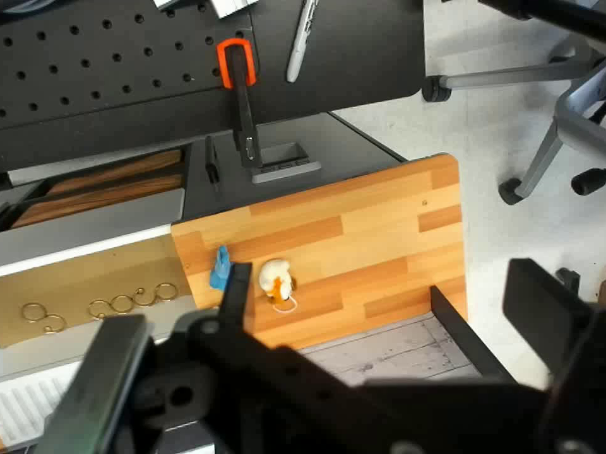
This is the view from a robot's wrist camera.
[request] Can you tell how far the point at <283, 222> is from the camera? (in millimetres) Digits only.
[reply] 607
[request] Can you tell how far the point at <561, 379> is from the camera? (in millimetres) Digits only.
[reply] 90
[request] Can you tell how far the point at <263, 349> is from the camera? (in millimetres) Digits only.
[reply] 97
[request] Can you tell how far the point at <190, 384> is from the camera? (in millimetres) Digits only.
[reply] 112
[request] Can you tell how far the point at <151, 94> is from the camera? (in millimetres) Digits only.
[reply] 443
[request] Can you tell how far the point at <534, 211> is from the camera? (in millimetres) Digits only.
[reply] 1530
